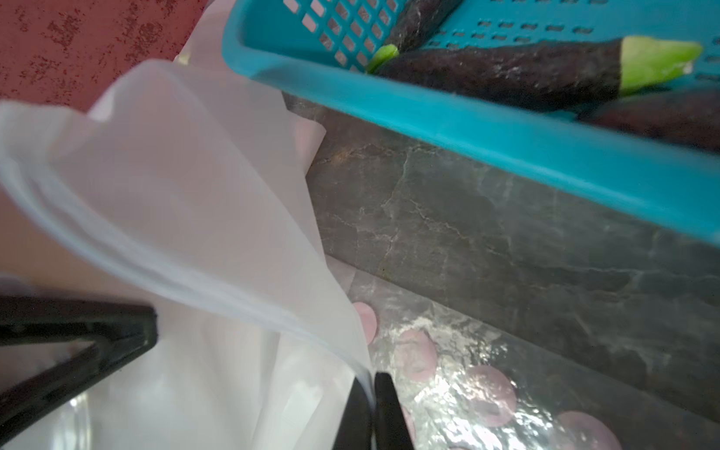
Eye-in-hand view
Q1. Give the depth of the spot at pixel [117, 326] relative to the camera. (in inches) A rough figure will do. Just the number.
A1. 4

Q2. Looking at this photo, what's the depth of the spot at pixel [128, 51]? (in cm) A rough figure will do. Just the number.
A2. 48

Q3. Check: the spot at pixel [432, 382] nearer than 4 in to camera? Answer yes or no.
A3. no

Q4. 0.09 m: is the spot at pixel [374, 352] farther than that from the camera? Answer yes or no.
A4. yes

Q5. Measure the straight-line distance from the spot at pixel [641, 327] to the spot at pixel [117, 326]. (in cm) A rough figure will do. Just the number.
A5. 20

